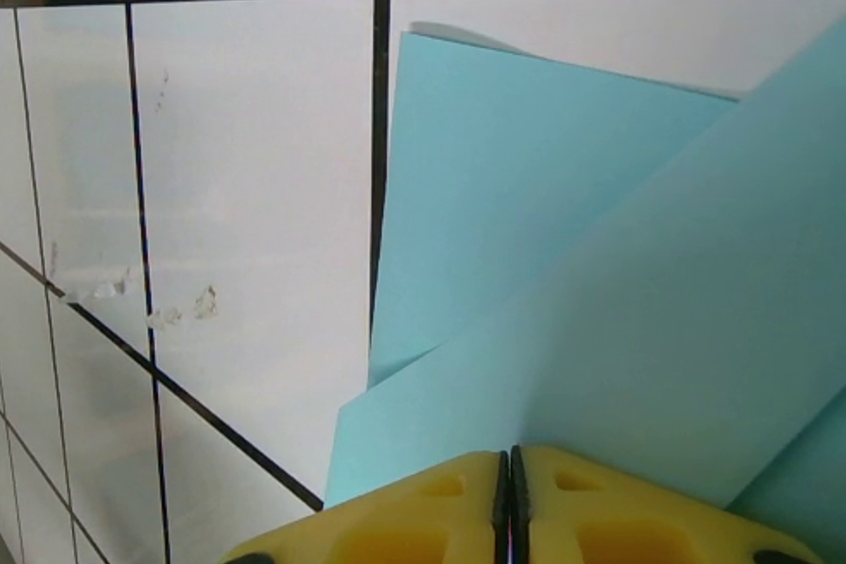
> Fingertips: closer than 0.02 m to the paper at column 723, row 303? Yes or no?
no
